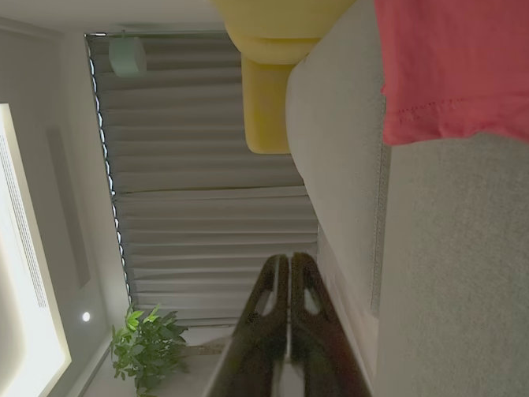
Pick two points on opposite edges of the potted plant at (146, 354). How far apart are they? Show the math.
Real size ≈ 61.6 cm
Edge pixels: (111, 357), (181, 353)
Size in the image = √((181 − 111)² + (357 − 353)²) = 70 px
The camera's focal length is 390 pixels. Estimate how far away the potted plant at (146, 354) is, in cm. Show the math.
Distance = focal length × real size / size in the image = 390 × 61.6 / 70 = 343.2 cm
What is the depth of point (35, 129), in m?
3.10
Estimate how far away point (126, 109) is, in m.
3.58
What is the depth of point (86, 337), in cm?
388.4
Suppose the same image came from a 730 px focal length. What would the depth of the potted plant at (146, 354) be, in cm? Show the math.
Distance = focal length × real size / size in the image = 730 × 61.6 / 70 = 642.4 cm
